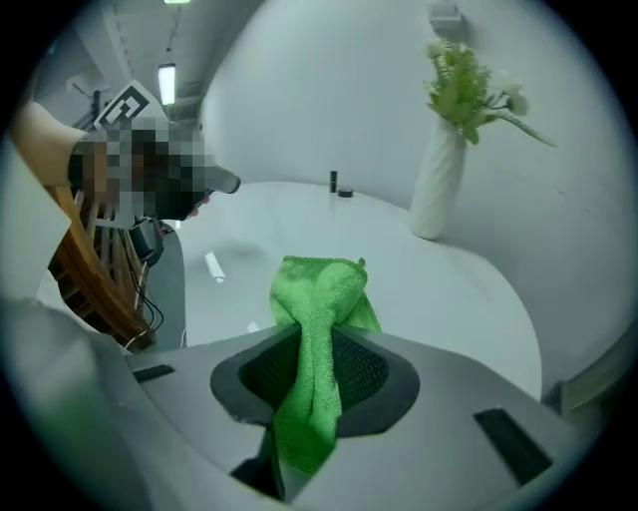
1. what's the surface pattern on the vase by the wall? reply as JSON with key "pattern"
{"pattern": "spiral ridges"}
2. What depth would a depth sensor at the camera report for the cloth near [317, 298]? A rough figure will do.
11 cm
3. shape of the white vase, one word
Cylindrical
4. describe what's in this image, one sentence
A gripper holds a green cloth over a white table with a vase of flowers and two small black objects near the wall, while a person's arm with a pixelated hand reaches in from the left.
